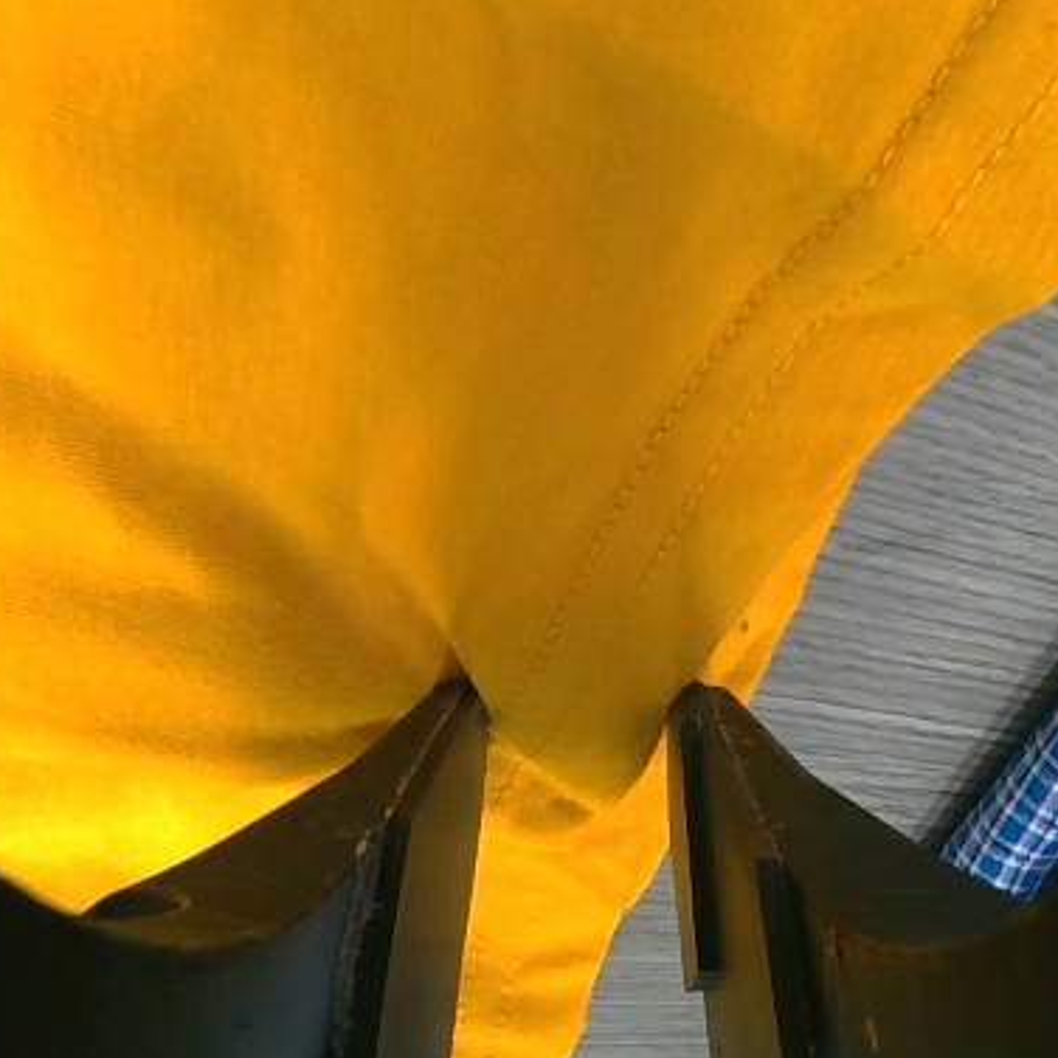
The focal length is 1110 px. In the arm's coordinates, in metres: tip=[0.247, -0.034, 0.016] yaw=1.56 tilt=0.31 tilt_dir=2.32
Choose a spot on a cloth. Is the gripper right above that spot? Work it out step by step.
Cloth: pixel (249, 319)
Going straight down, the gripper lands at: (574, 705)
Offset right in the picture ≈ -0.032 m
Offset up in the picture ≈ 0.059 m
Picture right, in the arm's axes = (cos(yaw), sin(yaw)) = (cos(1.56), sin(1.56)) = (0.011, 1.000)
Picture up, in the arm's axes = (-sin(yaw), cos(yaw)) = (-1.000, 0.011)
Move = offset right × picture right + offset up × picture up = -0.032 × (0.011, 1.000) + 0.059 × (-1.000, 0.011) = (-0.059, -0.031) m
Goal = tip + move = (0.247, -0.034) + (-0.059, -0.031) = (0.188, -0.065) m
Distance to move = √((-0.059)² + (-0.031)²) = 0.067 m
Lined up (within 0.02 m)? 0.067 ≥ 0.02, so no
